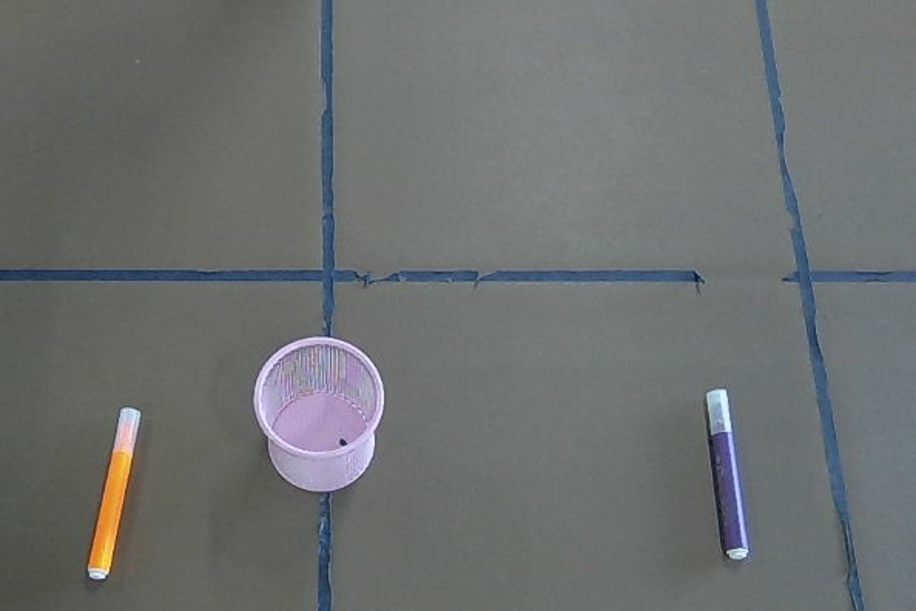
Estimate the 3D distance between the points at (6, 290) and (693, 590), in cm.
59.5
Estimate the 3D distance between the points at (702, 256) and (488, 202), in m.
0.185
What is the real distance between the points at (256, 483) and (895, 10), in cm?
73.3
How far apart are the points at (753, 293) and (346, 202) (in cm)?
34.9
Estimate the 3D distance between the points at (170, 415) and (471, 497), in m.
0.245
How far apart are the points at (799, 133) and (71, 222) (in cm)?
63.8
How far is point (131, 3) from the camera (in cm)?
98.8
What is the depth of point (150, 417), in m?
0.853
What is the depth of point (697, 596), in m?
0.807
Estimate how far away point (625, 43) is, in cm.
98.4
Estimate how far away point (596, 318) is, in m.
0.889
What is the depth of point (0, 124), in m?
0.945
